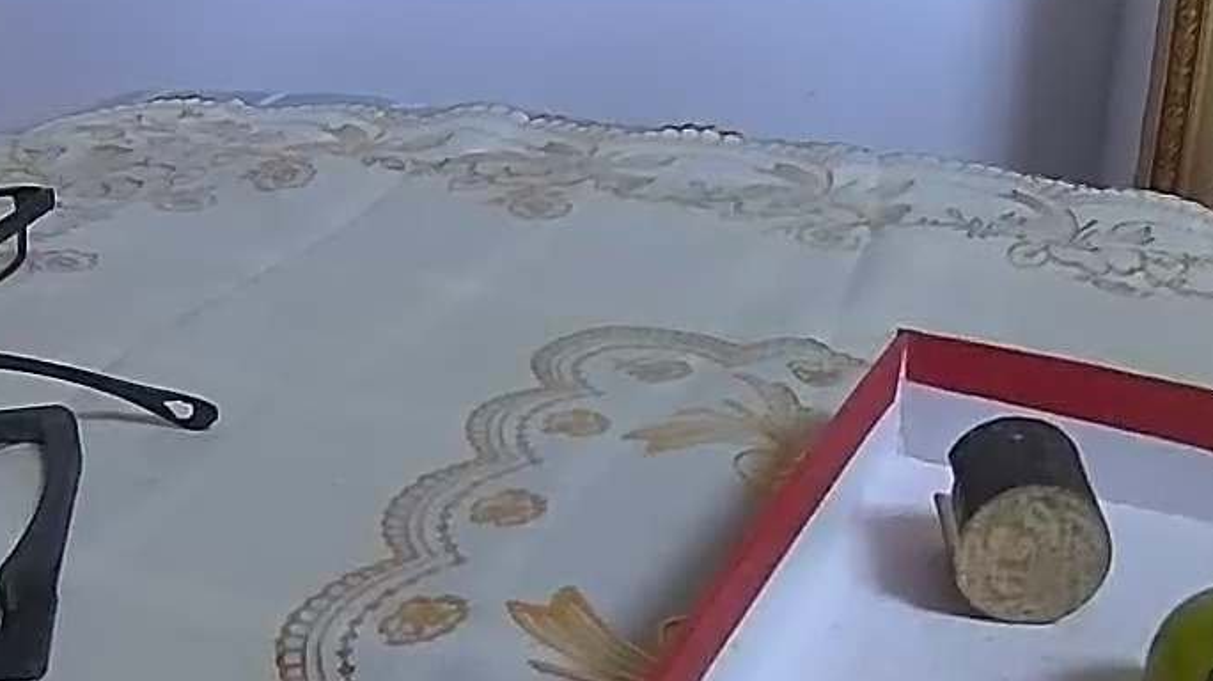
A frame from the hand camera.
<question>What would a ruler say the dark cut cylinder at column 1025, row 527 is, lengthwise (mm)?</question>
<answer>45 millimeters</answer>
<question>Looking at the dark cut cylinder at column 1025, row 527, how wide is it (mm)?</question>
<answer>32 millimeters</answer>
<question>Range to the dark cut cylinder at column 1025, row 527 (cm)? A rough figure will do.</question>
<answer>26 centimeters</answer>
